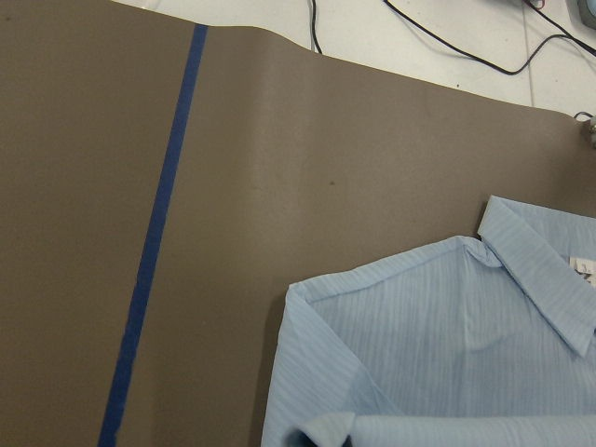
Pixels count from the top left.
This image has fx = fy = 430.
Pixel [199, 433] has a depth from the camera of 26 centimetres.
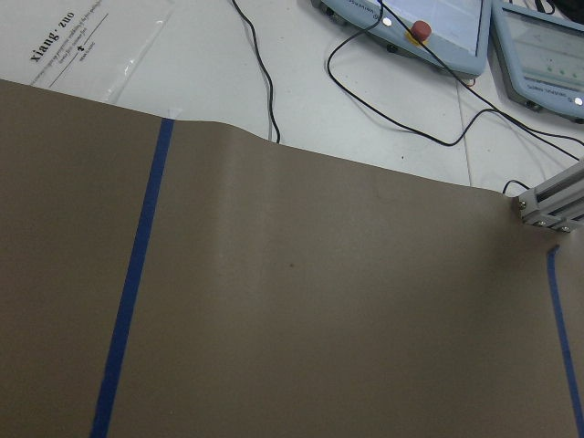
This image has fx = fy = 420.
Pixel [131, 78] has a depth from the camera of 48 centimetres.
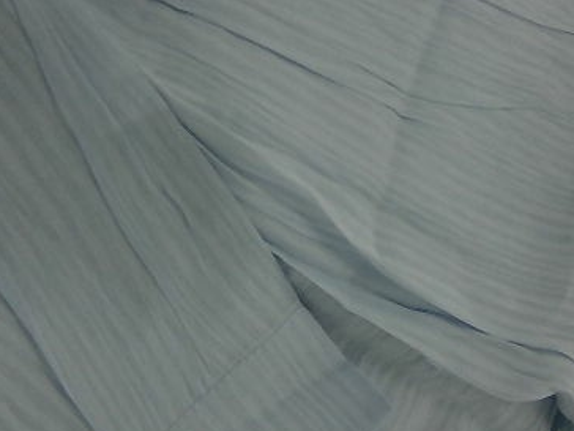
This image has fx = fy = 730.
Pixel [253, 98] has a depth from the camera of 22 centimetres.
